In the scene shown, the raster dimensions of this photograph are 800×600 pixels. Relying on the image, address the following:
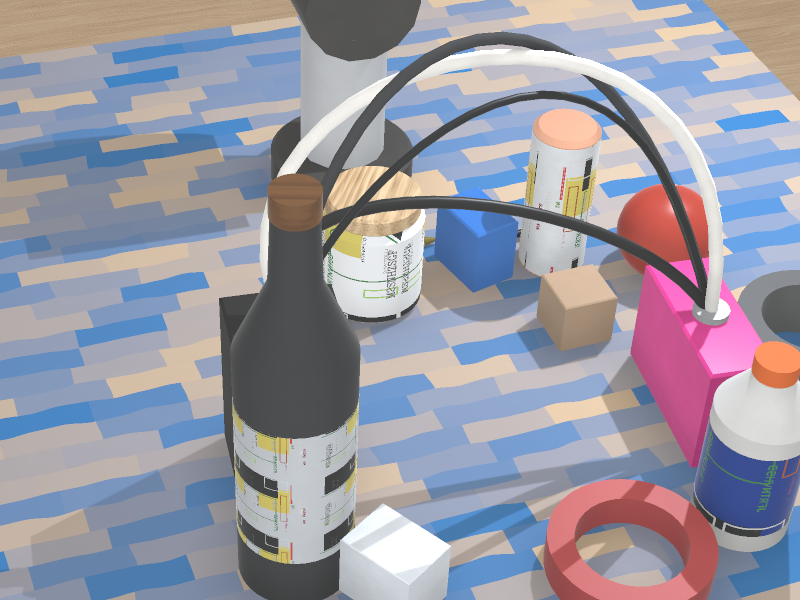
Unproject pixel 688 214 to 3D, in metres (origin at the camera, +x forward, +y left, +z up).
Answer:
(1.251, -0.225, 0.067)

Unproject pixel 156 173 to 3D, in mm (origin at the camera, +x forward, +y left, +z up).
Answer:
(1383, 210, 109)

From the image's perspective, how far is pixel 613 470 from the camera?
44.53 inches

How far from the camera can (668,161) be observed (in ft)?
4.684

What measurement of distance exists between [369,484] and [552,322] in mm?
211

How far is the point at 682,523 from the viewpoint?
1063mm

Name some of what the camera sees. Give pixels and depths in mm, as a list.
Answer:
- can (559, 188): 1230 mm

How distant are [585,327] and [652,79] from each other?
1.323 feet

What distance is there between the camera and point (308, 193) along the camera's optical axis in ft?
2.826

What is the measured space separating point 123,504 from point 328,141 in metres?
0.380

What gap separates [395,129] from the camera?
4.550ft

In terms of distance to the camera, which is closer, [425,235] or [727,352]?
[727,352]

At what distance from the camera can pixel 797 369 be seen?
100.2 cm

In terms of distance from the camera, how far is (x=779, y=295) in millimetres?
1225

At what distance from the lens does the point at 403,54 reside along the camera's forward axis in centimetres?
154.9

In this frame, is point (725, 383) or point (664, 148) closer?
point (725, 383)

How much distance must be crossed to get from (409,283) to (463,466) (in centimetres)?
16.7
